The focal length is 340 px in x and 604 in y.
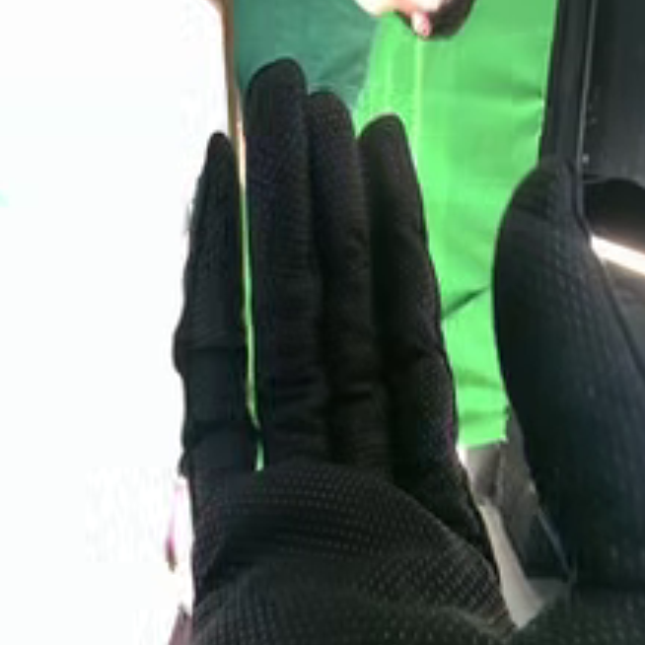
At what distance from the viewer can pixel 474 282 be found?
1034 millimetres

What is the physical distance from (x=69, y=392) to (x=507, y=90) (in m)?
1.085

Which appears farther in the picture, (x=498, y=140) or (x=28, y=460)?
(x=498, y=140)

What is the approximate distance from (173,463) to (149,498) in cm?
2.9

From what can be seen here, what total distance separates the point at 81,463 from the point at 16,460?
3.2cm

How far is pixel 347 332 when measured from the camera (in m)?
0.093

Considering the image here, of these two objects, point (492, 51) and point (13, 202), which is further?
point (492, 51)

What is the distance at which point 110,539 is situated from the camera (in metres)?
0.187

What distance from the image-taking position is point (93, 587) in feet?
0.576

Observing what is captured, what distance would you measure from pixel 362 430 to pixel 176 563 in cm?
22.4

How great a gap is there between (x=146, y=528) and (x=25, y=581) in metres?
0.080

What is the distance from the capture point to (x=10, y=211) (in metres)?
0.132

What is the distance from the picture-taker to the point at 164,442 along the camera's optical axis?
240mm

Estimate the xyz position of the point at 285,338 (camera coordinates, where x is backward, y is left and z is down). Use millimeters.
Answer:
(-91, 10, 2)

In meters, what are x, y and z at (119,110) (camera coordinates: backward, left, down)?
(-0.193, 0.117, -0.069)

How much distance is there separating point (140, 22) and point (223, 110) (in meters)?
0.157

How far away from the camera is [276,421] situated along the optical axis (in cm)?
9.1

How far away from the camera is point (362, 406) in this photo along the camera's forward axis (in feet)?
0.302

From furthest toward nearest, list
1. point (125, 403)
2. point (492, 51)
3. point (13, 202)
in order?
1. point (492, 51)
2. point (125, 403)
3. point (13, 202)

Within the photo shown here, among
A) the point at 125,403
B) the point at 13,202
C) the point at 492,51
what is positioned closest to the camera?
the point at 13,202

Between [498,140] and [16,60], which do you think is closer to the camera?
[16,60]

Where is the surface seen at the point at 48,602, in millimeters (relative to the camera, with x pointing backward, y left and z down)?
(-151, 124, 71)

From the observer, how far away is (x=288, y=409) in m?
0.091
